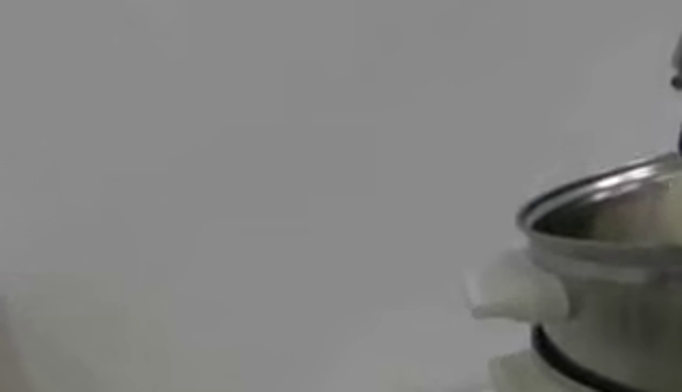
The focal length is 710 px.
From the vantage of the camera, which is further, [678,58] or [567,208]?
[567,208]

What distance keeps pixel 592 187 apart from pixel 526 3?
0.264 meters

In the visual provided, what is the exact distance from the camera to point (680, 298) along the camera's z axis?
290mm

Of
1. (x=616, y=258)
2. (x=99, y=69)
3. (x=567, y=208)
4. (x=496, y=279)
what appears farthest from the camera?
(x=99, y=69)

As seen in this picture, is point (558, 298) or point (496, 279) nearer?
point (558, 298)

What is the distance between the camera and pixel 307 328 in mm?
716

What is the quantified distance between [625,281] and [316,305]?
0.435 m

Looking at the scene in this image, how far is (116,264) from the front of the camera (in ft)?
2.291

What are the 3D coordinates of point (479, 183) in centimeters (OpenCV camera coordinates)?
(13.0, -1.1, 70.3)

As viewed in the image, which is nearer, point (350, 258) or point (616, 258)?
point (616, 258)

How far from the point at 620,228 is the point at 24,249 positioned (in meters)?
0.549

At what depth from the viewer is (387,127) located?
69.3 cm

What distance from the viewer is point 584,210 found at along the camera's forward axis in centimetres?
47.1

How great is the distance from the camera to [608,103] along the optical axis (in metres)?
0.696

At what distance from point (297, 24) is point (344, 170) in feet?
0.475

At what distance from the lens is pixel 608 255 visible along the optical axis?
314 mm

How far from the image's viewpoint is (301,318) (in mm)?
714

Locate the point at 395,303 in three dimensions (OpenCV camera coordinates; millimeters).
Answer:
(53, 108, 717)

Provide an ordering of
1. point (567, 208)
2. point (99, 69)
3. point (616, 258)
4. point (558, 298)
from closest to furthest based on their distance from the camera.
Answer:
point (616, 258) → point (558, 298) → point (567, 208) → point (99, 69)

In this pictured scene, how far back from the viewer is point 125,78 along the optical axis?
678mm

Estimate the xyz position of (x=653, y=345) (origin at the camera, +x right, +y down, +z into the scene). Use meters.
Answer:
(0.128, 0.063, 0.307)

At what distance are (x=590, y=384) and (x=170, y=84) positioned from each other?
484mm

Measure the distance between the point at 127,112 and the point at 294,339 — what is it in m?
0.284
